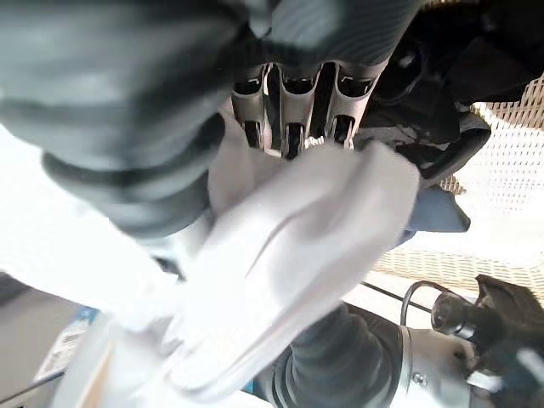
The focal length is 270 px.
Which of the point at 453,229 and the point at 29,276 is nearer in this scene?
the point at 29,276

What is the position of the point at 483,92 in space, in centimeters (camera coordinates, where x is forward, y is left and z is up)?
(23.9, -20.0, 11.1)

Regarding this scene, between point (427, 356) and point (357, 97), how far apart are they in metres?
0.160

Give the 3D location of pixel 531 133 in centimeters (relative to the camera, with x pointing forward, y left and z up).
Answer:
(29.9, -30.6, 9.3)

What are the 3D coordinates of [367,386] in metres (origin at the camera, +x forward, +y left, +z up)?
(0.156, -0.063, -0.098)

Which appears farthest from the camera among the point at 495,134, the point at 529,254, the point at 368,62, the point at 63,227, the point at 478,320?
the point at 529,254

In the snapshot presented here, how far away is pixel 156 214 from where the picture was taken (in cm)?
7.7

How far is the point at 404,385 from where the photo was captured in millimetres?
160

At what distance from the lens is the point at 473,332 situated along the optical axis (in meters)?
0.156

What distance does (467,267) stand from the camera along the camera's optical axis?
49.5cm

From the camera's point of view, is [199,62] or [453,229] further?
[453,229]

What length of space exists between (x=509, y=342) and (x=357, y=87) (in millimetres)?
148

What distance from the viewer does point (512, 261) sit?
17.82 inches

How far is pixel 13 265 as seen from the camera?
11.3cm

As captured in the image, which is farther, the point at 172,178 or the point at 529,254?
the point at 529,254

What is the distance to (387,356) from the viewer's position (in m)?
0.164

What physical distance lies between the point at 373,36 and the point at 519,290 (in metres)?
0.183

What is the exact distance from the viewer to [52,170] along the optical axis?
6.3 cm

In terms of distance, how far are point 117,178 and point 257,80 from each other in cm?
7.7

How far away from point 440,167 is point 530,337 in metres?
0.220

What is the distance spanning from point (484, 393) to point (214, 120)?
0.197 m

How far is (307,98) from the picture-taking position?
0.116 m

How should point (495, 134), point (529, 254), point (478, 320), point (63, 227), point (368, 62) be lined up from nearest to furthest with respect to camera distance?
1. point (368, 62)
2. point (63, 227)
3. point (478, 320)
4. point (495, 134)
5. point (529, 254)
